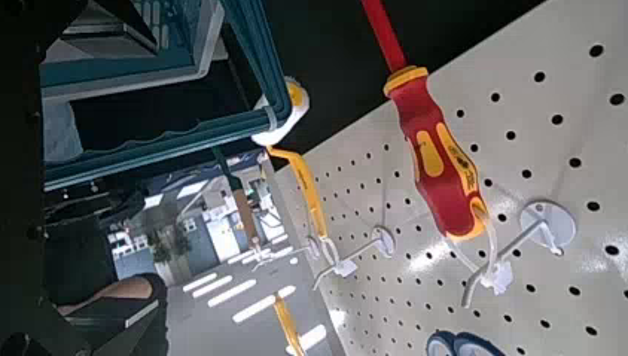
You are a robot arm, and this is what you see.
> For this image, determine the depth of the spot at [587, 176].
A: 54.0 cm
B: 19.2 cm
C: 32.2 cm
B
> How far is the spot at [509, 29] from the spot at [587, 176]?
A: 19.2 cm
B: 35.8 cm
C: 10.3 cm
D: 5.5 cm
C
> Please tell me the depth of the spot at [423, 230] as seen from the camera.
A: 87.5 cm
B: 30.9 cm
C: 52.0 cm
B
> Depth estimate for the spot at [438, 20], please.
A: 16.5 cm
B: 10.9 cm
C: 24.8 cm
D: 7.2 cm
C
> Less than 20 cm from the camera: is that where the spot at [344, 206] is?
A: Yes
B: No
B
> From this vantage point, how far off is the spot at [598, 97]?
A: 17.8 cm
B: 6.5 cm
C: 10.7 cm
A
